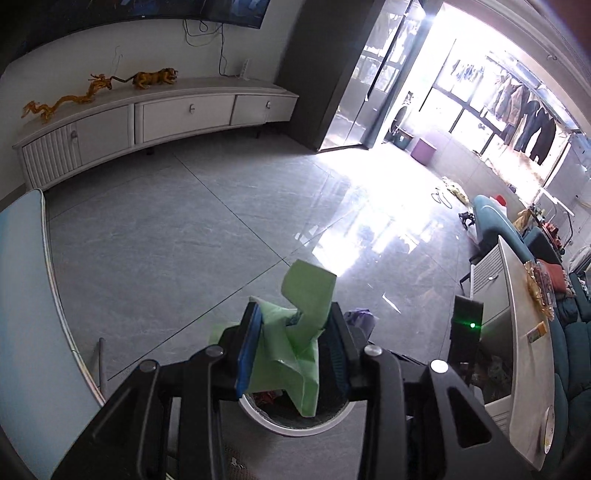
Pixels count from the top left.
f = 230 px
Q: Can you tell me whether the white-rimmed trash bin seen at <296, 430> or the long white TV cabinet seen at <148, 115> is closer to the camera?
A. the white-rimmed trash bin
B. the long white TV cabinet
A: A
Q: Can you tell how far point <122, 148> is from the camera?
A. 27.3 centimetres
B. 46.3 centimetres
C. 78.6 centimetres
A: C
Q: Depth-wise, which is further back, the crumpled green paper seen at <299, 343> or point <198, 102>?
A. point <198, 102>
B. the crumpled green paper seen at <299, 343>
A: A
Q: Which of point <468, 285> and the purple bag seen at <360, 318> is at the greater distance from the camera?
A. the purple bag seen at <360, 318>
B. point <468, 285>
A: B
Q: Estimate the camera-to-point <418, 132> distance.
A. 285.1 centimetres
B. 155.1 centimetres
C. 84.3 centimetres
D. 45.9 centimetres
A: A
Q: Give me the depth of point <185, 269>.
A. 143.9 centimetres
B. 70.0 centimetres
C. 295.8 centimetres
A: B
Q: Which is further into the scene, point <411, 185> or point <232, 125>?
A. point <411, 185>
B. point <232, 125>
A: A
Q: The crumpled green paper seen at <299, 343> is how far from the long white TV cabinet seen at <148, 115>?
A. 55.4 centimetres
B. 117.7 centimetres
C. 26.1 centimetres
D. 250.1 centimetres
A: B
